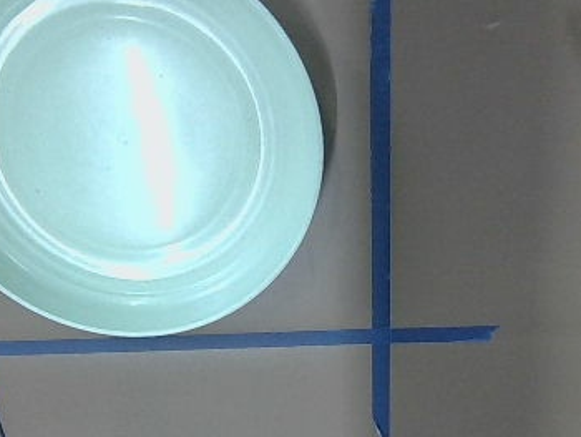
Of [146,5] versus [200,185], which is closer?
[146,5]

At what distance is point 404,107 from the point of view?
0.380 meters

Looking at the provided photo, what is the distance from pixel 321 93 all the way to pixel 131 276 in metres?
0.136

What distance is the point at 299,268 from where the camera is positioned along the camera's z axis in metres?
0.414

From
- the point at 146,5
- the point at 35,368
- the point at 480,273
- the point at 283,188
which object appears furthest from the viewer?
the point at 35,368

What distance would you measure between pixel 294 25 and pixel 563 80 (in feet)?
0.420

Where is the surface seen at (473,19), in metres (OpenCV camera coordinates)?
(0.083, -0.090, 0.364)

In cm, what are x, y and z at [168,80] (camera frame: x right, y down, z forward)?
(-5.8, -6.5, 37.1)

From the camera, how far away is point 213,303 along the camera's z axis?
399mm

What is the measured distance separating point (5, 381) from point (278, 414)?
16.3 centimetres

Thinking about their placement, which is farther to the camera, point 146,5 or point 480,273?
point 480,273

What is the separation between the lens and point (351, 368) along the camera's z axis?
0.437 meters

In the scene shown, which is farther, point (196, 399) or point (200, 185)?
point (196, 399)

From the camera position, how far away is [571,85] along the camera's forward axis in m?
0.374

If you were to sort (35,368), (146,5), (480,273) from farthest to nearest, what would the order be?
(35,368) > (480,273) > (146,5)

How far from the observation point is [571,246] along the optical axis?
0.404m

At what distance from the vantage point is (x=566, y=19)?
36.3cm

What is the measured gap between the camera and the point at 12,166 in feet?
1.276

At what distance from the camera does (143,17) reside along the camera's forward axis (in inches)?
14.15

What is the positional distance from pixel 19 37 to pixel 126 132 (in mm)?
65

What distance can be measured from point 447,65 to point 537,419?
0.213 meters

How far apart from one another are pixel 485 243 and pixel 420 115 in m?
0.077

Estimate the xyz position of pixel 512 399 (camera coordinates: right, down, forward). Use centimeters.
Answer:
(12.6, 10.3, 44.1)
